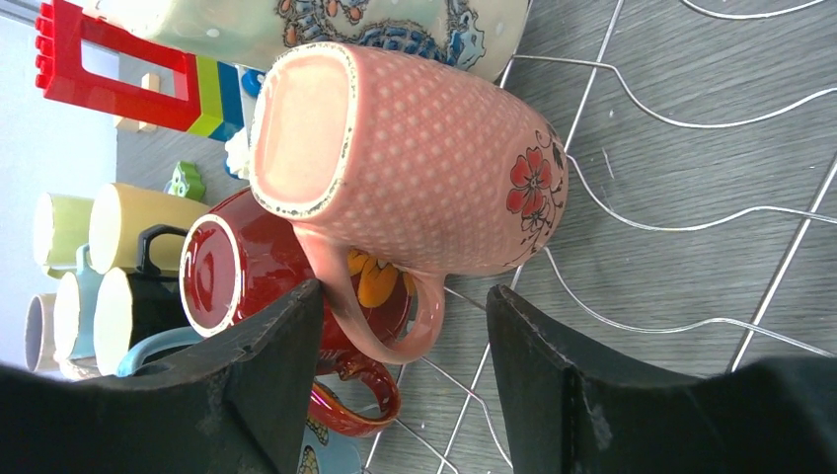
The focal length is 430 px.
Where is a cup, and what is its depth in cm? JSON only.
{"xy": [419, 180], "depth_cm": 12.4}
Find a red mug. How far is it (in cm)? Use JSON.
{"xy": [245, 266], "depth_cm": 17.6}
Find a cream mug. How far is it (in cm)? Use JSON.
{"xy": [463, 34], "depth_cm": 16.9}
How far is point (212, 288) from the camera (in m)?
0.189
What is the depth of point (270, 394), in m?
0.095
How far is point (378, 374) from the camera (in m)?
0.216
